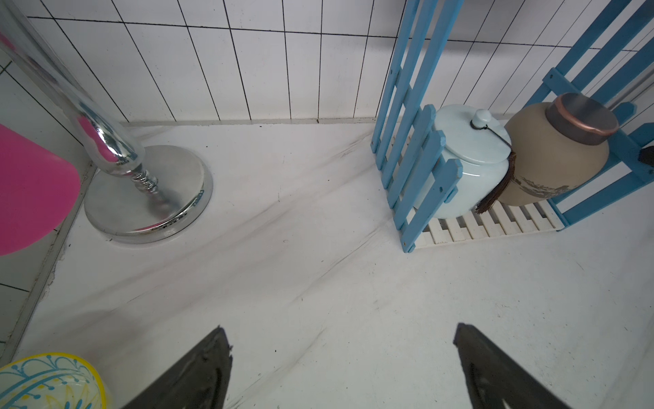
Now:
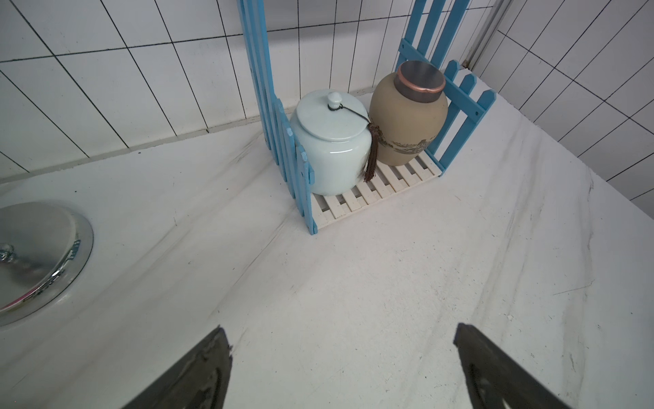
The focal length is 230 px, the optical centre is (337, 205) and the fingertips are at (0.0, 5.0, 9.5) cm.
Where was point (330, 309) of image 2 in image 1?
[413, 342]
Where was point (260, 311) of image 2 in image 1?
[340, 315]
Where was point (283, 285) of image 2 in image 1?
[367, 296]
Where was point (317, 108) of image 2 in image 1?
[459, 123]
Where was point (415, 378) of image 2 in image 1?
out of view
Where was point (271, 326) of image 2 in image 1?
[349, 336]
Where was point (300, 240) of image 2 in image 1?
[391, 254]
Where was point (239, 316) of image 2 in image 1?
[320, 312]
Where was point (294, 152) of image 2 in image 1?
[434, 164]
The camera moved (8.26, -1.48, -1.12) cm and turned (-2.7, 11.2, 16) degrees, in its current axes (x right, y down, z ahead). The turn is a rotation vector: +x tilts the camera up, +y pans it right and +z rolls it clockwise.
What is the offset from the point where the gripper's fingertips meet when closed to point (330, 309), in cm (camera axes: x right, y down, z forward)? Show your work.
In image 1: (413, 342)
Lens distortion: small
Corrected for the turn = (413, 342) rotated by (2.7, -11.2, -16) degrees = (395, 303)
Parallax in x = 395 - 330 = 65 px
Pixels from centre = 395 - 337 = 58 px
Depth = (focal length * move right - pixels from centre * move ahead) / parallax = (230 * 8.26 - 58 * (-1.12)) / 65 = (1899.8 - (-64.96)) / 65 = 1964.76 / 65 = 30.2 cm
Right of the camera ≈ -0.9 cm
Down from the camera ≈ 12.9 cm
Offset = (right, down, depth) - fingertips = (-0.9, 12.9, 30.2) - (0.0, 5.0, 9.5) = (-0.9, 7.9, 20.7) cm
Between the fingers? no
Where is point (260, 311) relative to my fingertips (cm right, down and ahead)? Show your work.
In image 1: (340, 315)
Lens distortion: small
Corrected for the turn = (340, 315) rotated by (2.7, -11.2, -16) degrees = (324, 304)
Parallax in x = 324 - 260 = 64 px
Pixels from centre = 324 - 337 = -13 px
Depth = (focal length * move right - pixels from centre * move ahead) / parallax = (230 * 8.26 - (-13) * (-1.12)) / 64 = (1899.8 - 14.56) / 64 = 1885.24 / 64 = 29.5 cm
Right of the camera ≈ -10.0 cm
Down from the camera ≈ 12.8 cm
Offset = (right, down, depth) - fingertips = (-10.0, 12.8, 29.5) - (0.0, 5.0, 9.5) = (-10.0, 7.8, 20.0) cm
Between the fingers? no
